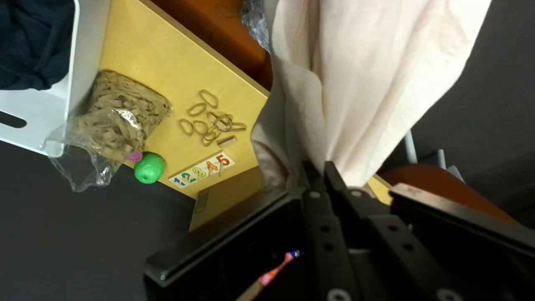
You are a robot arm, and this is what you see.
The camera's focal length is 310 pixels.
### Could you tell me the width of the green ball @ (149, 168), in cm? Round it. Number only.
9

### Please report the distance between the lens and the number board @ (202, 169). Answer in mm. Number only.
883

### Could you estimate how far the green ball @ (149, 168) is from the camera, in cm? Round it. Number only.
81

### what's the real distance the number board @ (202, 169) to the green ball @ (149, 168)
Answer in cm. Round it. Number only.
14

